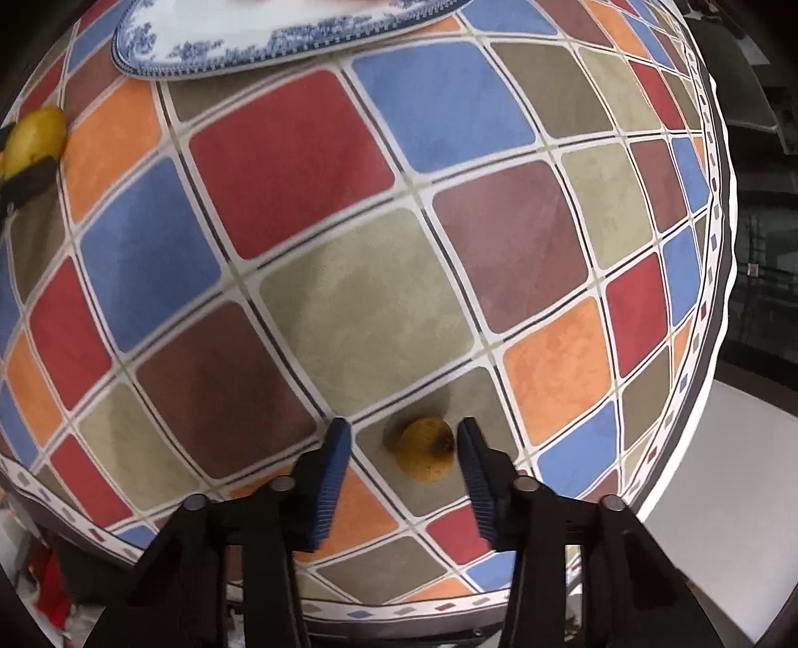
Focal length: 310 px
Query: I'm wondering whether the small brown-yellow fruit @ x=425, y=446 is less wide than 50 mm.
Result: yes
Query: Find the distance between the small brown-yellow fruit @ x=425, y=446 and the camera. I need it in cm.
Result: 11.6 cm
